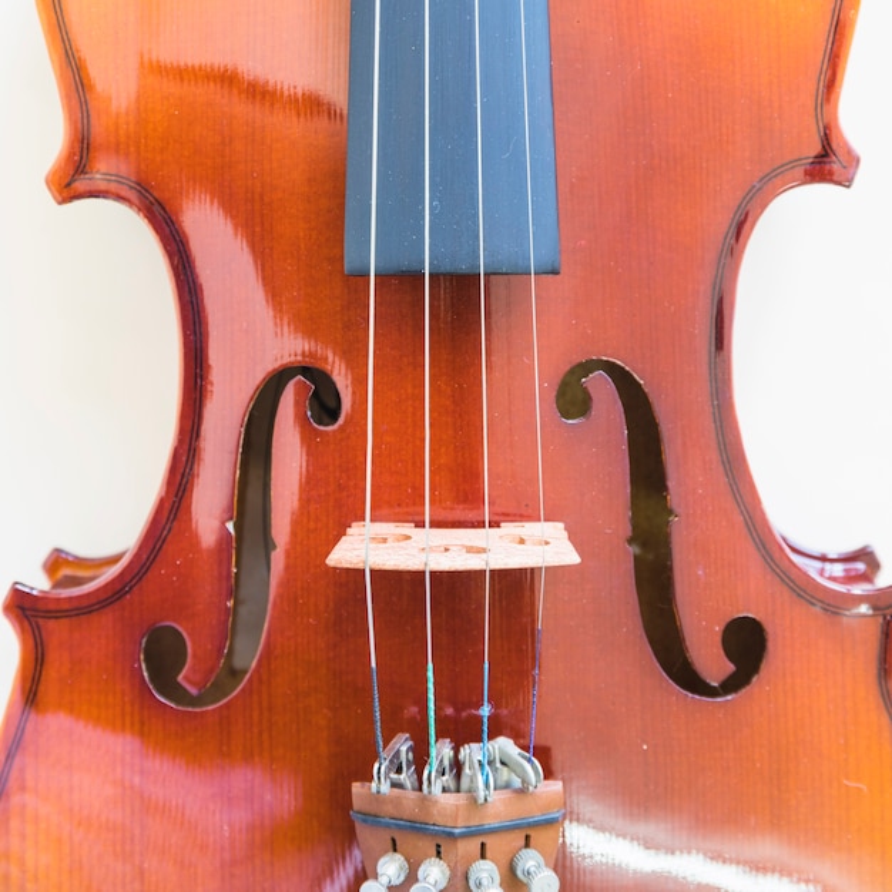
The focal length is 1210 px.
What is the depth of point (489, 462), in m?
0.249
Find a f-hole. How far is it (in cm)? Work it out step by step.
Position in the image: (657, 536)
Edges: (592, 359), (720, 696)
Size in the image = √((720 - 592)² + (696 - 359)²) = 360 px
Real size ≈ 7.4 cm
Distance = focal length · real size / size in the image = 1210 · 7.4 / 360 = 24.9 cm
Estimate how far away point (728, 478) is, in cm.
24.9
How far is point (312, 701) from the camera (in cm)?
24.6
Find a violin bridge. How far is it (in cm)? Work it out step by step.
Position in the image: (453, 547)
Edges: (328, 556), (573, 547)
Size in the image = √((573 - 328)² + (556 - 547)²) = 245 px
Real size ≈ 4.7 cm
Distance = focal length · real size / size in the image = 1210 · 4.7 / 245 = 23.2 cm
